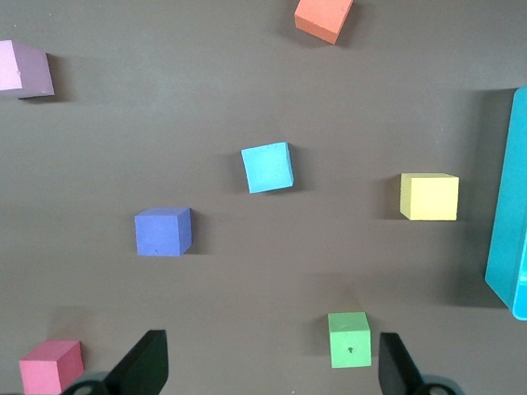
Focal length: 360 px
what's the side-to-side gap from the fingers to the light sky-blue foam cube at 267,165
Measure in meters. 0.03 m left.
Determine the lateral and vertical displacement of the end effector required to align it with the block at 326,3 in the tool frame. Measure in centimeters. 5 cm right, then 28 cm up.
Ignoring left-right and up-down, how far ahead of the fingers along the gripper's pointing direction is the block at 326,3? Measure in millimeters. 319 mm.
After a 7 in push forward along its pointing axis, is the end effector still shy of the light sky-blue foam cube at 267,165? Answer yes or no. Yes.
